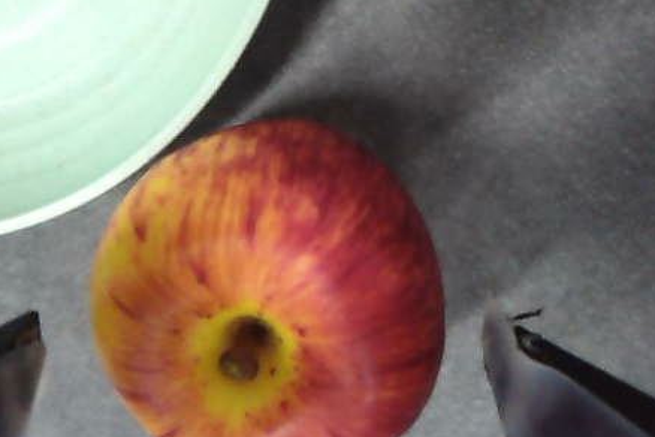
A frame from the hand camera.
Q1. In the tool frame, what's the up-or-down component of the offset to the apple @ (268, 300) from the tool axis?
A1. 1.6cm up

